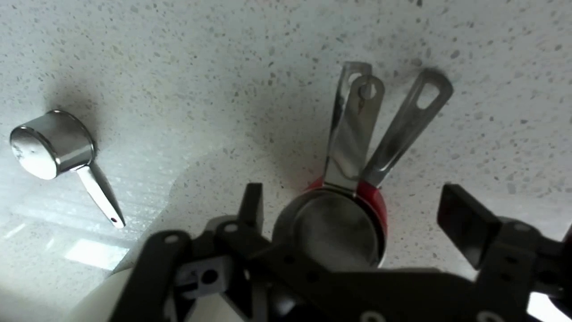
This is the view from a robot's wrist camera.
Verify: the spot at (389, 300) has smaller depth from the camera than the spot at (265, 114). Yes
Verify: the spot at (260, 206) has smaller depth from the camera than the spot at (153, 226). Yes
Verify: the spot at (39, 57) has smaller depth from the camera than the spot at (394, 173). No
At what distance from the camera does the spot at (35, 36) appear in inches? Answer in a sentence. Its depth is about 9.5 inches.
